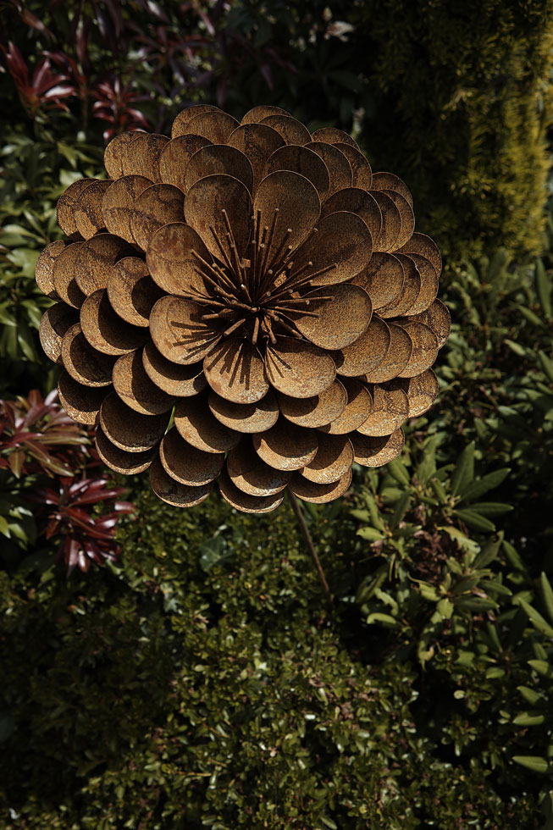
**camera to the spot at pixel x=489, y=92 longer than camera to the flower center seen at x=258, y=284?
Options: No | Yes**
Yes

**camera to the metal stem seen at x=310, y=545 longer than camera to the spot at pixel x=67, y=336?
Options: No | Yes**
Yes

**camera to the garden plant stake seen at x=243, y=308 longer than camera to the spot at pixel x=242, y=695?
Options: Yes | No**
No

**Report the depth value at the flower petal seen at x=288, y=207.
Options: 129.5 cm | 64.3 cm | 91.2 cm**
64.3 cm

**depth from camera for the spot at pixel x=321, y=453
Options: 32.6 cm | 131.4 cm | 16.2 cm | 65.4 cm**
65.4 cm

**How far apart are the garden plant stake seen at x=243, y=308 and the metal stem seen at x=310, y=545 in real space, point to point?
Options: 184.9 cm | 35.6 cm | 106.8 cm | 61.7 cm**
35.6 cm

